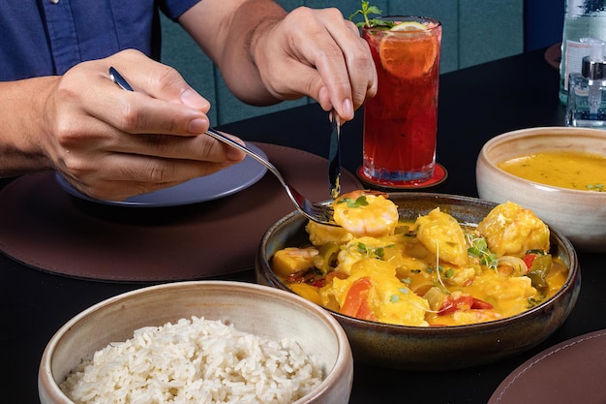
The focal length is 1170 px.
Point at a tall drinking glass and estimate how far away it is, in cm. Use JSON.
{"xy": [403, 105], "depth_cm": 101.5}
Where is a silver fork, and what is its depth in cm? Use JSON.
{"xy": [293, 195], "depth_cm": 88.1}
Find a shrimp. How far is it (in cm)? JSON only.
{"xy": [366, 213], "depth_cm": 83.6}
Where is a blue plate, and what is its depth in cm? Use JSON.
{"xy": [189, 187], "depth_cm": 97.2}
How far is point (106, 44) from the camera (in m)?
1.29
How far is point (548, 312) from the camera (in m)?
0.72
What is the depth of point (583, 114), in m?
1.14
